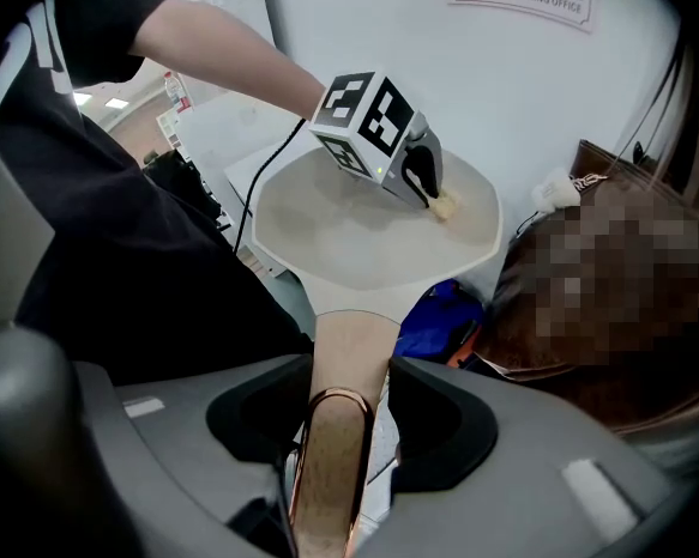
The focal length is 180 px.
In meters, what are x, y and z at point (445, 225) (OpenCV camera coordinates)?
(0.142, -0.078, 0.241)

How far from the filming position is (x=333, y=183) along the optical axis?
290 millimetres

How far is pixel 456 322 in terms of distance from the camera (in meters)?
0.483

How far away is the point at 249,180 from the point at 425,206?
0.510 metres

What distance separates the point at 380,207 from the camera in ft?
0.970

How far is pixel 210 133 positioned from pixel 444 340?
100.7 centimetres

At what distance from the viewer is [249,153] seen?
541mm

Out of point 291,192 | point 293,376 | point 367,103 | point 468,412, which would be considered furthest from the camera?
point 291,192

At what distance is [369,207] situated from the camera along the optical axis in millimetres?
297

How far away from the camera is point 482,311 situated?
483 millimetres

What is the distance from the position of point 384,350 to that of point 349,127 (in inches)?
5.85

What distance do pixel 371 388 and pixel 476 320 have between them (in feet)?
1.774

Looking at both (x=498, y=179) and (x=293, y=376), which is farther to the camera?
(x=498, y=179)

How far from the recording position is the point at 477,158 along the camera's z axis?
30.4 cm

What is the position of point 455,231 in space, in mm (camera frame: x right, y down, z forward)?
(144, -64, 220)

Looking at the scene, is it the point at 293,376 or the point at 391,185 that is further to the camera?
the point at 391,185

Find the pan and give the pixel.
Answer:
[330,226]

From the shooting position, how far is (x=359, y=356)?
0.099m
